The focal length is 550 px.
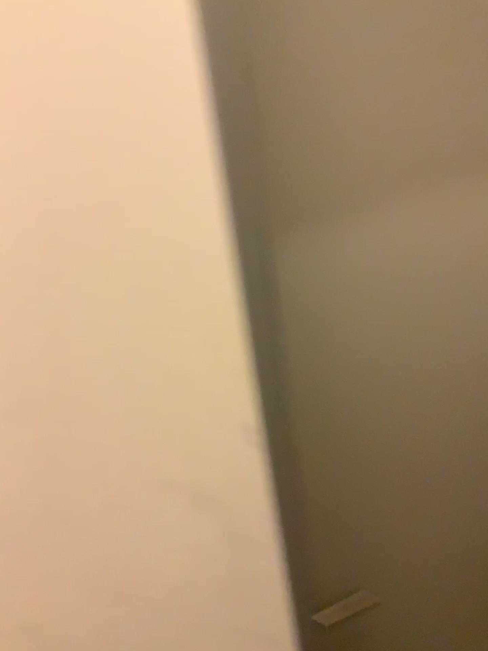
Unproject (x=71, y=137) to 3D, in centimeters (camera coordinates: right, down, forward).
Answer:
(-13, -14, 42)

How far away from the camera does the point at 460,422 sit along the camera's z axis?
0.89m

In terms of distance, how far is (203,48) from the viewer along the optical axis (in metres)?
0.44

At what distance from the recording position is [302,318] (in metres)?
0.79

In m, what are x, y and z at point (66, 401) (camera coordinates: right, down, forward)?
(-0.16, 0.07, 0.49)

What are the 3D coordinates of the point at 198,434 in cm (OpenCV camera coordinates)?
(-4, 12, 54)

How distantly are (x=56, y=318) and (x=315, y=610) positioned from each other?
69cm

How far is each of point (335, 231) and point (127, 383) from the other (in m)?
0.37

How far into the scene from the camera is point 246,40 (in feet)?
2.06

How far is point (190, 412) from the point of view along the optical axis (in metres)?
0.53

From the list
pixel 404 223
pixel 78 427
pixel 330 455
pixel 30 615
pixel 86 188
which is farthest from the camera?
pixel 330 455

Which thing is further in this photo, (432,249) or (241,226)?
(432,249)

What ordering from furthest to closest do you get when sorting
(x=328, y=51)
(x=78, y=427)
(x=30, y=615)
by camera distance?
(x=328, y=51) → (x=30, y=615) → (x=78, y=427)

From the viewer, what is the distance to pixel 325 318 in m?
0.78

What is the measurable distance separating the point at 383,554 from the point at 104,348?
2.25 ft

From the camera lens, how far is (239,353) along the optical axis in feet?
1.74

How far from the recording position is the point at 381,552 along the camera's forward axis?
36.4 inches

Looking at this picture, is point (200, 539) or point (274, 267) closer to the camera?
point (200, 539)

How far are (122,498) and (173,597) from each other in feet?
0.45

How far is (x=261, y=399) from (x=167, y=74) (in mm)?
473

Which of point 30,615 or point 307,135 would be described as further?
point 307,135

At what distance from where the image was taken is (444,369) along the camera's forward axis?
0.86m

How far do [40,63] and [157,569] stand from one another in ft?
1.60
